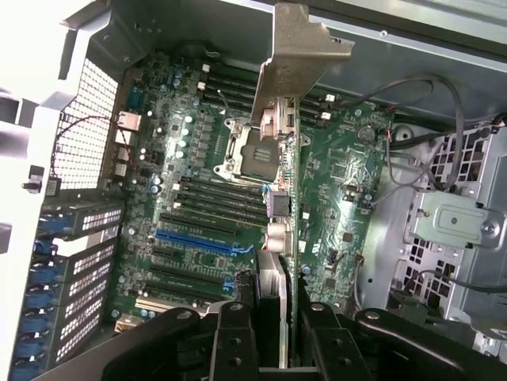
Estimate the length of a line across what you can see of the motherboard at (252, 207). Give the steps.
Real size ≈ 29.4 cm
Edge pixels: (120, 182), (367, 230)
Size in the image = √((367 - 120)² + (230 - 182)²) = 252 px
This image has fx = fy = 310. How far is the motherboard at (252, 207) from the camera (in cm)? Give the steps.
Distance = focal length × real size / size in the image = 310 × 29.4 / 252 = 36.2 cm
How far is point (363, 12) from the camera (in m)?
0.21
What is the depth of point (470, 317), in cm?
28.3
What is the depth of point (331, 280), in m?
0.37
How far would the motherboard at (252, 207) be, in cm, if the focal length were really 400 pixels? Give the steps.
Distance = focal length × real size / size in the image = 400 × 29.4 / 252 = 46.7 cm
